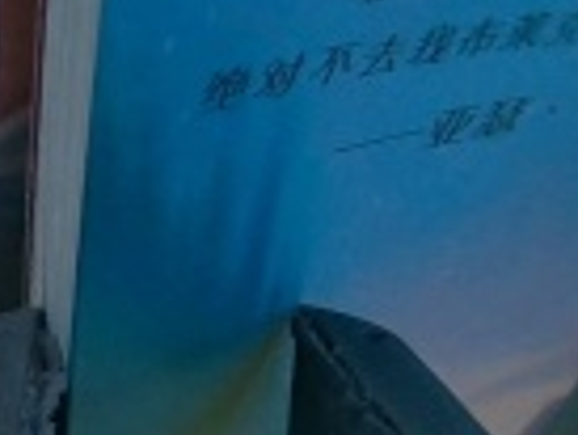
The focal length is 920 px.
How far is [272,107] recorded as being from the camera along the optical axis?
0.094 metres

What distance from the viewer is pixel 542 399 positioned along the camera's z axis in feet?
0.603

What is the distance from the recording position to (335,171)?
0.104m

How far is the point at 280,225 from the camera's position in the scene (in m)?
0.101

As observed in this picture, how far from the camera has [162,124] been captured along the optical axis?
8.5 cm

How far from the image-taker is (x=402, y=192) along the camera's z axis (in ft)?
0.385

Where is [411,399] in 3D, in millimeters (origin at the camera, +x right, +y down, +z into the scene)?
(11, 17, 86)

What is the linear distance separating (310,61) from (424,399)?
34mm

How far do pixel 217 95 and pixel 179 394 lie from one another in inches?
1.30

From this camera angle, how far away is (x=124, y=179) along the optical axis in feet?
0.278

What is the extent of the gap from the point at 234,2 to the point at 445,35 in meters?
0.043

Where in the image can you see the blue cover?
(487, 145)

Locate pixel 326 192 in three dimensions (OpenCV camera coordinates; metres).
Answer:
(0.004, -0.003, 0.104)

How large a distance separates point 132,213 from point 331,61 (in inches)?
1.02

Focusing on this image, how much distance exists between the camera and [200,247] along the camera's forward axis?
9.4cm
